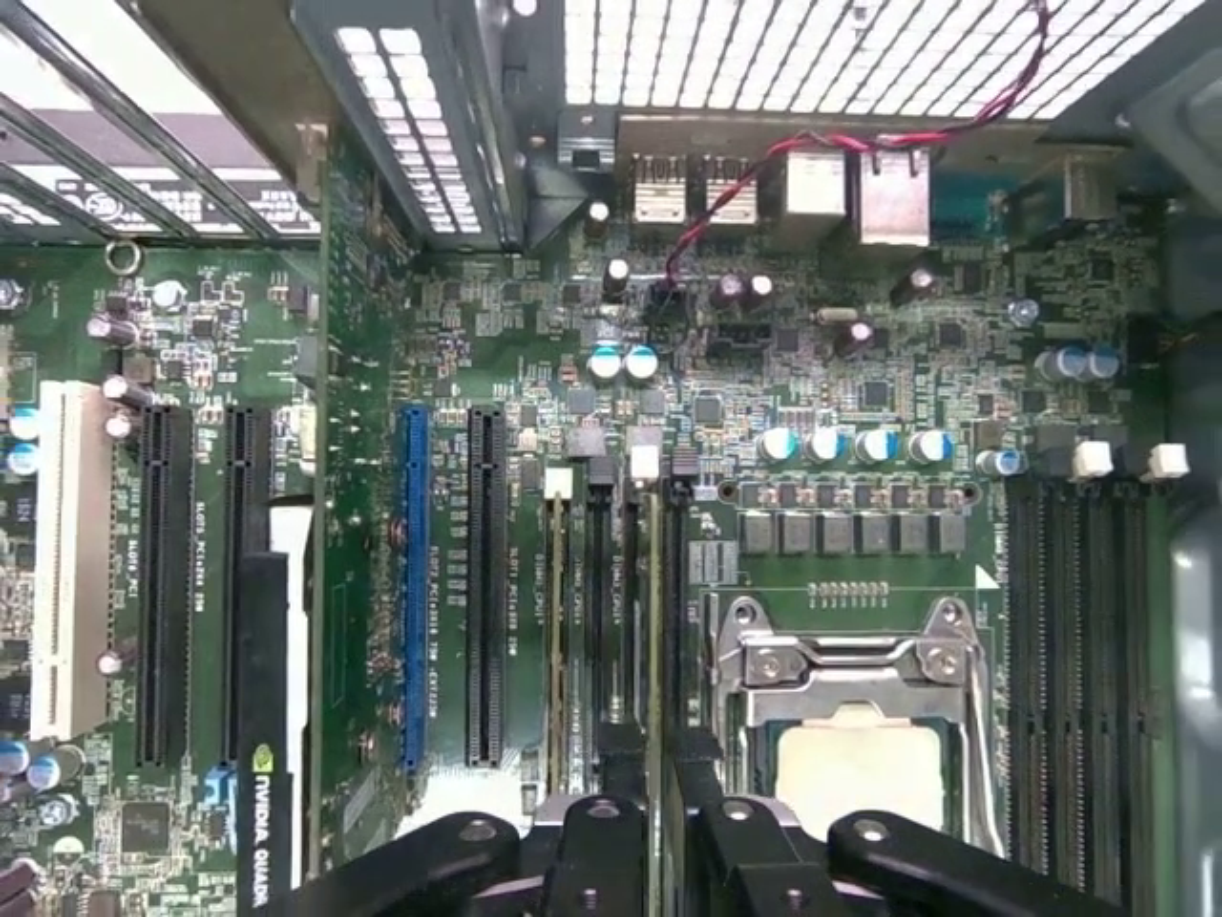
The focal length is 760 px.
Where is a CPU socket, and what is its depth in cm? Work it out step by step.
Pixel: (850, 734)
Edges: (715, 725), (988, 725)
Size in the image = 988 - 715 = 273 px
True size ≈ 7.3 cm
Distance from the camera = focal length × true size / size in the image = 760 × 7.3 / 273 = 20.3 cm
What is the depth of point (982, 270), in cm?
20.8
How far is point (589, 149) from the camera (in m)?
0.178
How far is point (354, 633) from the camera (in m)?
0.144
